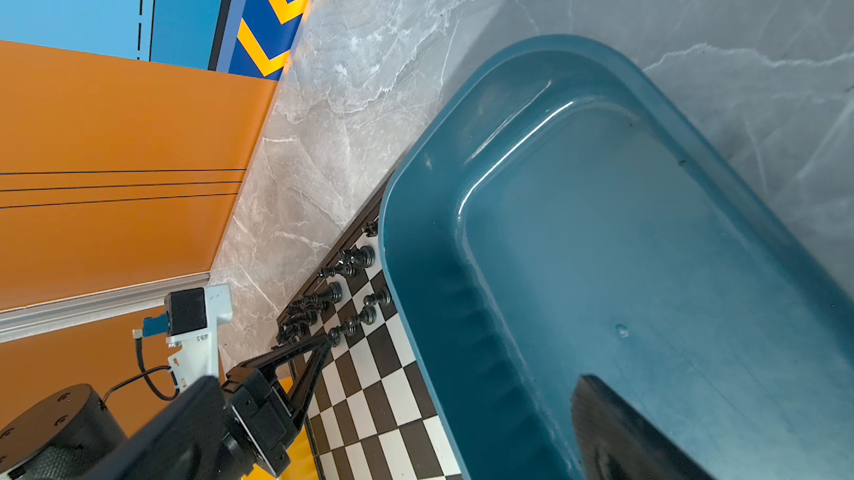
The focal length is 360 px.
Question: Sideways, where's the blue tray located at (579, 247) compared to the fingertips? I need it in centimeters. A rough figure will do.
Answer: 10 centimeters right

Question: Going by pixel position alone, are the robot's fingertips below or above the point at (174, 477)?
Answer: above

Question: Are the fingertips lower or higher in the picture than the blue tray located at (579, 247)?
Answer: lower

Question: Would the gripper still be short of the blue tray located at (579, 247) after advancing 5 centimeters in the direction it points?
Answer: yes

